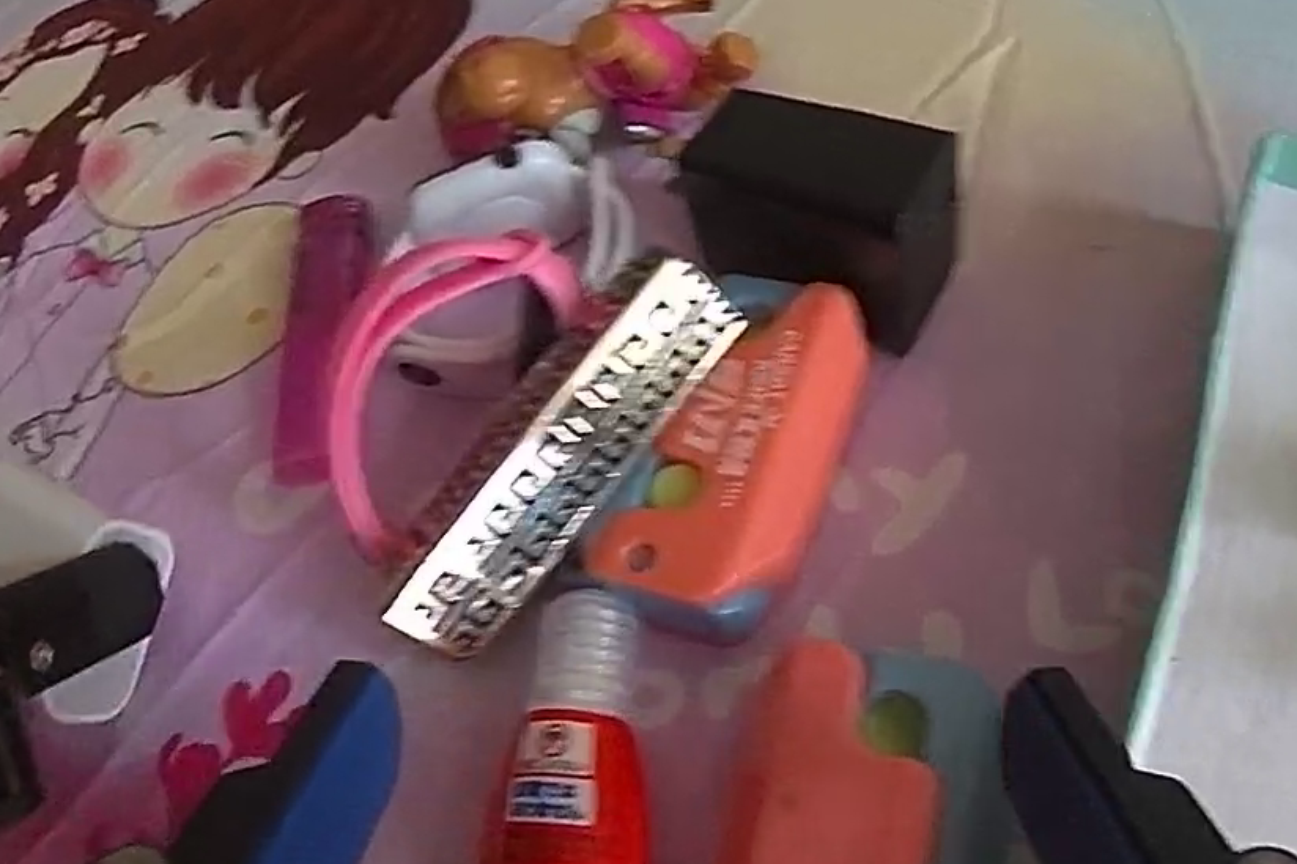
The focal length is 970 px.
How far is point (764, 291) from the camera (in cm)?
18.9
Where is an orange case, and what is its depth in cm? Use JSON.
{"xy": [754, 471], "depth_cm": 16.5}
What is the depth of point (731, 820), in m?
0.137
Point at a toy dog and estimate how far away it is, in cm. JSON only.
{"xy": [613, 62], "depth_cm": 20.8}
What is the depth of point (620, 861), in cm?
13.5
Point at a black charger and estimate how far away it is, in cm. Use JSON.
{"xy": [817, 203], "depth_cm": 17.4}
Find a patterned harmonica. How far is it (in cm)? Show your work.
Pixel: (565, 471)
Opposite edges: (412, 638), (704, 272)
Size in the image = sqrt((704 - 412)^2 + (638 - 272)^2) = 468 px
Real size: about 8.0 cm
Depth = focal length * real size / size in the image = 970 * 8.0 / 468 = 16.6 cm
